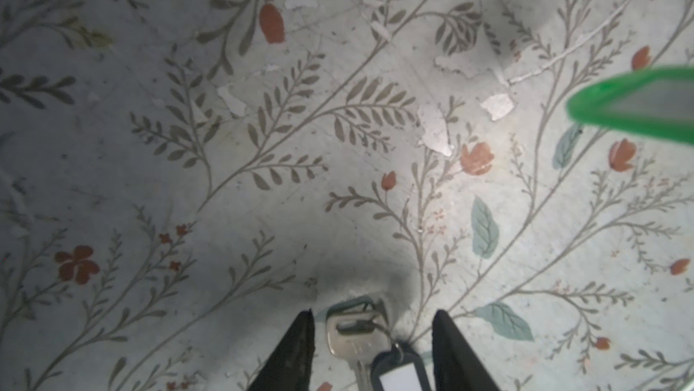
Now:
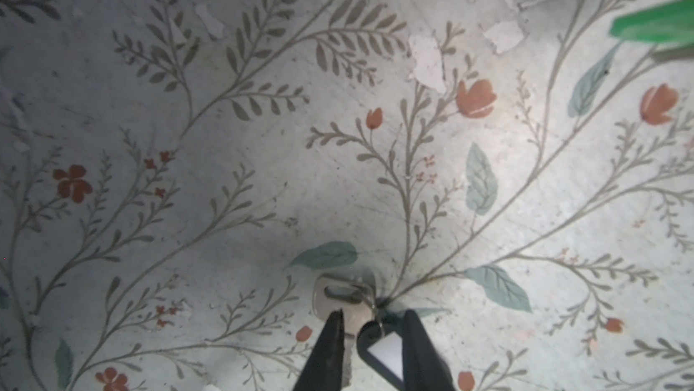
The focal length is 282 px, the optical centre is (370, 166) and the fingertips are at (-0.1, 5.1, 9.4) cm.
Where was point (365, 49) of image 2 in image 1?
[379, 121]
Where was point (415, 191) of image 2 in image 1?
[427, 243]
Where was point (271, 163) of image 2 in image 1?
[291, 228]
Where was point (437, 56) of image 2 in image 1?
[442, 124]
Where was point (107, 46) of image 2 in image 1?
[123, 128]
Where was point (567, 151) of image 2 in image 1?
[554, 197]
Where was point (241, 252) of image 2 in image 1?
[259, 316]
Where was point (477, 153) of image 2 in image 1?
[480, 205]
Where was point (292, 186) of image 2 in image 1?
[311, 247]
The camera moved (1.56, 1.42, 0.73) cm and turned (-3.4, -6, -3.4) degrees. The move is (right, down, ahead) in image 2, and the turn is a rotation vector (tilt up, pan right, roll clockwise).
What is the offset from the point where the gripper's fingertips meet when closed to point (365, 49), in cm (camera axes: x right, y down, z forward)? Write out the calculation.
Same point in image 1: (379, 121)
Lens distortion: small, but non-square pixels can throw off triangulation
Estimated depth ≈ 8.7 cm
Right of the camera ≈ -0.2 cm
Down from the camera ≈ -3.4 cm
Offset = (right, down, depth) − fingertips = (-0.2, -3.4, 8.7) − (-0.1, 5.1, 9.4) = (-0.1, -8.5, -0.7) cm
If I closed now, would that point be between the fingertips? no
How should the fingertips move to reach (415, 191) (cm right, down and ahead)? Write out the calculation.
Same point in image 1: (427, 243)
Lens distortion: small, but non-square pixels can throw off triangulation
Estimated depth ≈ 9.8 cm
Right of the camera = (x − centre x) × depth / focal length = (415 − 370) × 9.8 / 282 = 1.6 cm
Down from the camera = (y − centre y) × depth / focal length = (191 − 166) × 9.8 / 282 = 0.9 cm
Offset = (right, down, depth) − fingertips = (1.6, 0.9, 9.8) − (-0.1, 5.1, 9.4) = (1.7, -4.2, 0.4) cm
If I closed now, would that point be between the fingertips? no
